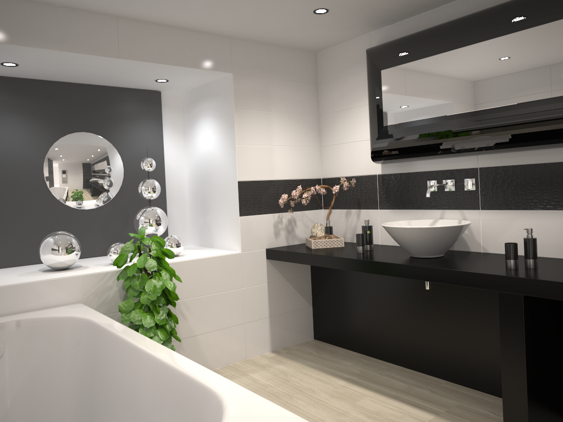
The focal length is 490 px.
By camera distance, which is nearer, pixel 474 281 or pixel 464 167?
pixel 474 281

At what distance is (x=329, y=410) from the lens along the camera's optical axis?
2887mm

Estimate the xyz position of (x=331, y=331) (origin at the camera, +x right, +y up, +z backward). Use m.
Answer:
(0.42, -1.14, -4.09)

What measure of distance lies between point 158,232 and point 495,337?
250 centimetres

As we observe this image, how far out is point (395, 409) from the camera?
2.87m

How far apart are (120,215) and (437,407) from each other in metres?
2.78

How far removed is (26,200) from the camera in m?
3.62

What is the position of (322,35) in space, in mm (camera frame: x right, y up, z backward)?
(326, 1267, -3879)

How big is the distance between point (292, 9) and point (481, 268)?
2030 millimetres

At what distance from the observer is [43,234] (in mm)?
3690

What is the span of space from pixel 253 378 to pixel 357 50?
2655 millimetres

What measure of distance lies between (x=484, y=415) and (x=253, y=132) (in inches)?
98.5

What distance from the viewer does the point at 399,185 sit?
3.70m

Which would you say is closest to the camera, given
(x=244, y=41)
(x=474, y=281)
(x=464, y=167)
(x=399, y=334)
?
(x=474, y=281)

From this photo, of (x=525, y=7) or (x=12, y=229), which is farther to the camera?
(x=12, y=229)

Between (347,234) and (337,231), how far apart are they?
12 centimetres

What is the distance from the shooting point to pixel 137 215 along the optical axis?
12.6 ft

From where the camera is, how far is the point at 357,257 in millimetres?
3219

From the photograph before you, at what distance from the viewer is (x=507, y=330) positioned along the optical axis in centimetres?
241

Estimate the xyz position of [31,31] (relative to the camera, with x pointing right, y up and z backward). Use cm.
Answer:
(-150, 98, -292)

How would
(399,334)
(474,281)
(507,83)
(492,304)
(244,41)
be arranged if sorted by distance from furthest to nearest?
1. (244,41)
2. (399,334)
3. (492,304)
4. (507,83)
5. (474,281)

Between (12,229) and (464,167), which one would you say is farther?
(12,229)

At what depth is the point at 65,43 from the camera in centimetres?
304
